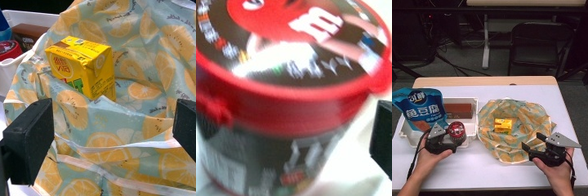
Query: Tell me which of the spot at pixel <209, 175> and the spot at pixel <366, 129> sits nearer to the lens.
Result: the spot at pixel <209, 175>
Query: What's the depth to the spot at pixel <278, 170>, in mm? Don't use digits.
Result: eighty-eight millimetres
Query: camera to the spot at pixel <269, 170> distance pls
Measure in mm. Don't use digits.
Result: eighty-seven millimetres
Query: Tell me if the spot at pixel <242, 165> is beyond 40 millimetres from the camera.
Result: yes
